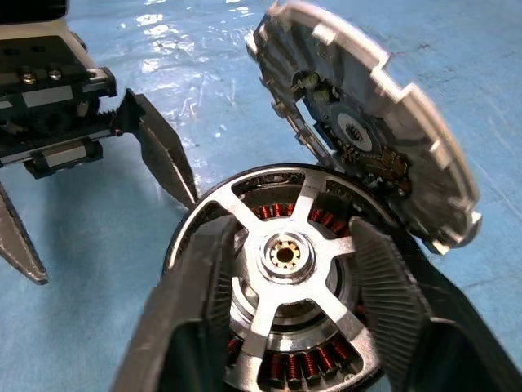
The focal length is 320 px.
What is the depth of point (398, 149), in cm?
8.6
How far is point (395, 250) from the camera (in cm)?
7.5
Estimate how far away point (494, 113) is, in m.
0.24
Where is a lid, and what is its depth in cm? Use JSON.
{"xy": [379, 131], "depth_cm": 8.8}
